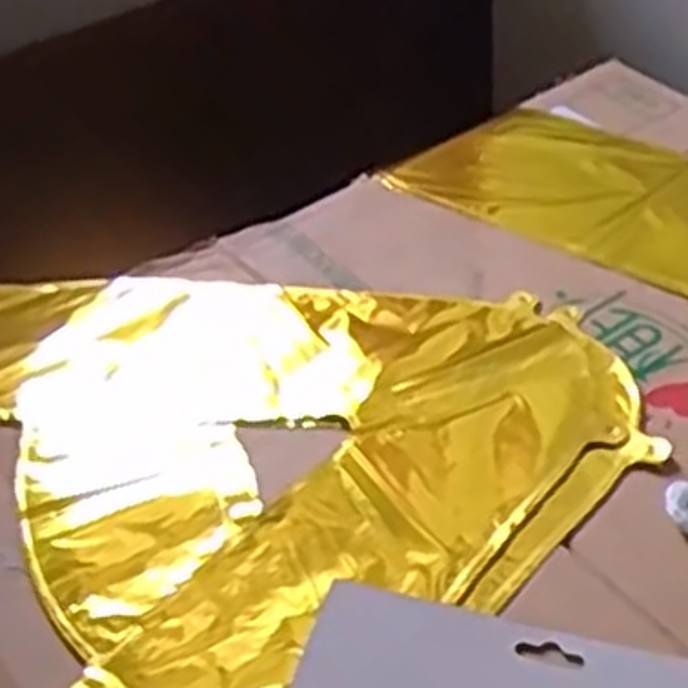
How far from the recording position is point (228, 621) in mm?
533

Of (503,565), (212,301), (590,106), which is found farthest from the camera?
(590,106)

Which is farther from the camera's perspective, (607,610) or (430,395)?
(430,395)

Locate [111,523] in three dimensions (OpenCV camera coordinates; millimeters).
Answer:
(-110, 85, 584)

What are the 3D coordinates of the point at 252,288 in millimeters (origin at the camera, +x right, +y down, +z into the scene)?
(-52, -31, 709)

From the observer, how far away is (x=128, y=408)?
0.641 m

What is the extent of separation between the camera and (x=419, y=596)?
53.3 centimetres

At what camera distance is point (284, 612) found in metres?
0.537

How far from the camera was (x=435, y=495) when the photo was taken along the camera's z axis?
0.580 metres

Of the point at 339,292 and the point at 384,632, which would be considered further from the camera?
the point at 339,292

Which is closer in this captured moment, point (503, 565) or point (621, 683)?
point (621, 683)

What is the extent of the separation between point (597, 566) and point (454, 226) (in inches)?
10.81

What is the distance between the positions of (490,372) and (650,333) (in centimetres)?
9.4

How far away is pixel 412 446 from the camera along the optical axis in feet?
1.990

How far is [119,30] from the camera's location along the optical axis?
3.699 feet

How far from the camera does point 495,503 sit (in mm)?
570

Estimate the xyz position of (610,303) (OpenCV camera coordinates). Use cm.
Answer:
(14.7, -2.2, 68.6)

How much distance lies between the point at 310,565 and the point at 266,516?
1.60 inches

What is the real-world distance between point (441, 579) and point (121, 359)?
0.234 metres

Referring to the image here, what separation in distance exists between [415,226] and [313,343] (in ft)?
0.442

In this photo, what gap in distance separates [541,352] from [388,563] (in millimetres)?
161

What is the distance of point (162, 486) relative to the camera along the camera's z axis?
0.605 metres

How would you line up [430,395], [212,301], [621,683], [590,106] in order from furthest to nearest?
[590,106], [212,301], [430,395], [621,683]
